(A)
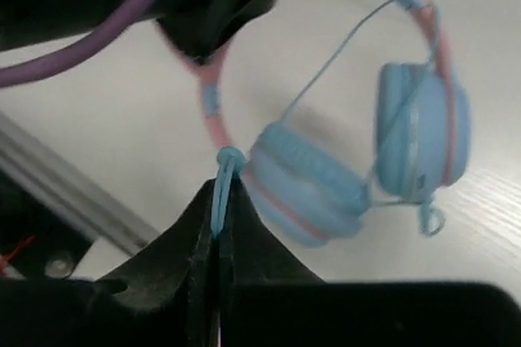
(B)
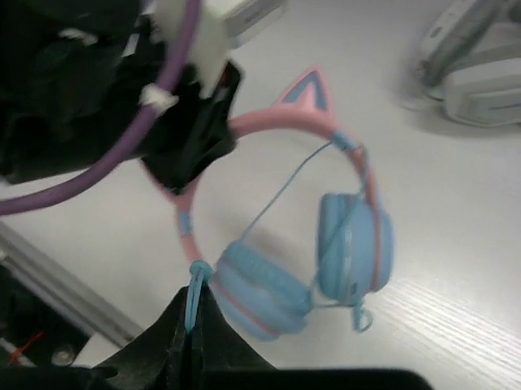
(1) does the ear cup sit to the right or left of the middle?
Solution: right
